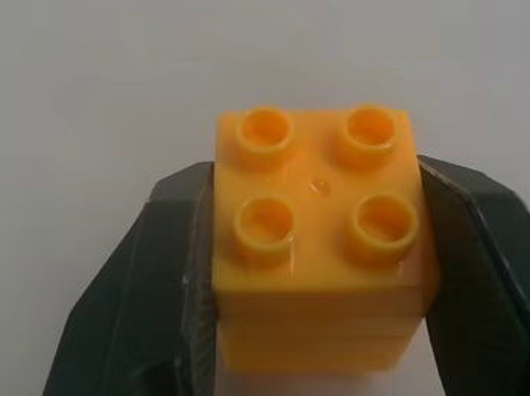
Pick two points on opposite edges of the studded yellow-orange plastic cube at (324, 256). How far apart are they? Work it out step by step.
Real size ≈ 4.2 cm
Endpoints: (322, 112), (326, 374)
Size in the image = √((326 - 322)² + (374 - 112)²) = 262 px
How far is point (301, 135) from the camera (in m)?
0.09
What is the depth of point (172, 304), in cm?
6.3
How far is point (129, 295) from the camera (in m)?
0.07
